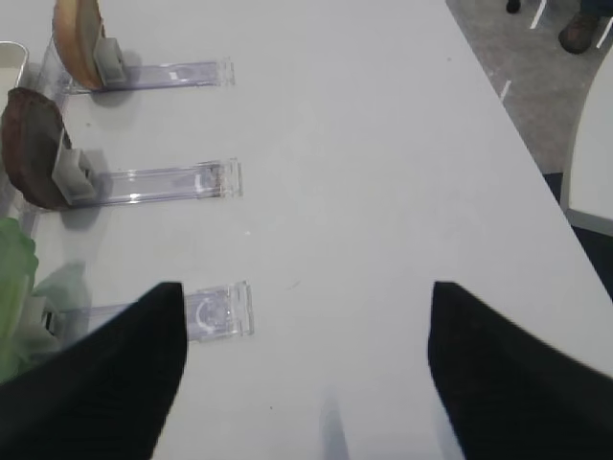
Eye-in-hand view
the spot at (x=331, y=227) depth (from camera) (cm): 38.4
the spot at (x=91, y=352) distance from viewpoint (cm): 8.3
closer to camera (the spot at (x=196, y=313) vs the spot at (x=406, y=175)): spot at (x=196, y=313)
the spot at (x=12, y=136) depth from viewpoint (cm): 31.4
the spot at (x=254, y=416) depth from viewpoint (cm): 29.8
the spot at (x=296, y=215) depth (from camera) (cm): 39.1
